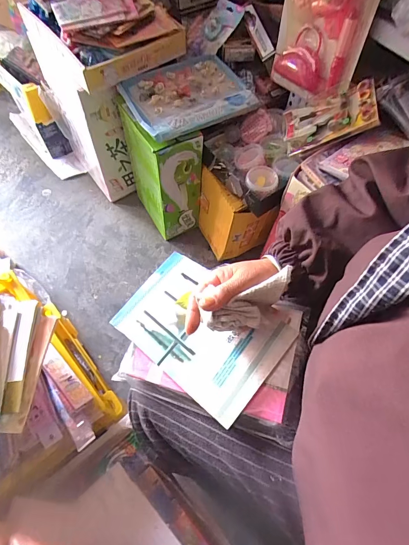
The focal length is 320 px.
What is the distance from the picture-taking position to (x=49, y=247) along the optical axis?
36.91 inches

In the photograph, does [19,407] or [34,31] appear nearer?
[19,407]

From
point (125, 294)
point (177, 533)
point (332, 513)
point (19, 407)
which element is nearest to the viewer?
point (332, 513)

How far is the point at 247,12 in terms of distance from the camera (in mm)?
757

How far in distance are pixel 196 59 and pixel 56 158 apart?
562 mm

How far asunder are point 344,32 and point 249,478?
0.716 meters

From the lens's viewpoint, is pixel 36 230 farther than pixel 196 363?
Yes

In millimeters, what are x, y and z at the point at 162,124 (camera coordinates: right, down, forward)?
(-85, -302, 657)

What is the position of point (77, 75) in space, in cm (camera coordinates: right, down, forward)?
(-26.5, -41.3, 67.5)

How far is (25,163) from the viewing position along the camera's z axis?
1048mm

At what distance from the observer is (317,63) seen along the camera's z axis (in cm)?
65.3

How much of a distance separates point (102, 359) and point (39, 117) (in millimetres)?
711

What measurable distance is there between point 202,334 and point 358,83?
1.851ft

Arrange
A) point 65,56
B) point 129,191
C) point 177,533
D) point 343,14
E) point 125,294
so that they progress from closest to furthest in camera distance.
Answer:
point 177,533, point 343,14, point 65,56, point 125,294, point 129,191

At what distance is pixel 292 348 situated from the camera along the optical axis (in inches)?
15.36

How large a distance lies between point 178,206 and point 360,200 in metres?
0.545

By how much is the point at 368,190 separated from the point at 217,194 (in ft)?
1.499

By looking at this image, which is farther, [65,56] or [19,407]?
[65,56]

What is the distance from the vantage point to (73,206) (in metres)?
1.002

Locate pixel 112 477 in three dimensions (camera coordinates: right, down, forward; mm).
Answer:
(-120, 267, 420)

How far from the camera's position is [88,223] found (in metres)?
0.977

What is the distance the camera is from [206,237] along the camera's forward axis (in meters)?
0.960

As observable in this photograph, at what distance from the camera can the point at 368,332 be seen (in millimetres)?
197
